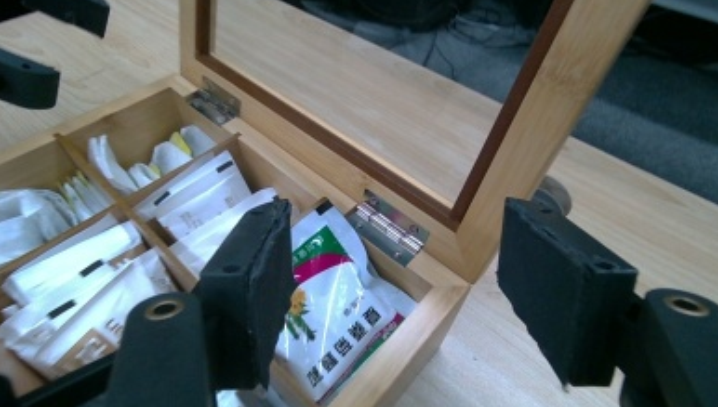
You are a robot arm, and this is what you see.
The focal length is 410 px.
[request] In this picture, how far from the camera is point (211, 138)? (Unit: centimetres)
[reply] I'd estimate 25.2 centimetres.
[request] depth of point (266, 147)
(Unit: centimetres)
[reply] Around 22.3 centimetres.
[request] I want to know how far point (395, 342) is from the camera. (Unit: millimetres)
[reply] Depth: 156 millimetres.
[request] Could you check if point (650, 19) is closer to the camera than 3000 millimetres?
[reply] yes
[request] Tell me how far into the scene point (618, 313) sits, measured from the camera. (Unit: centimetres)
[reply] Depth: 7.0 centimetres.
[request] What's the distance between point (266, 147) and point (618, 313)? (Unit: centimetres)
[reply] They're about 18.7 centimetres apart.
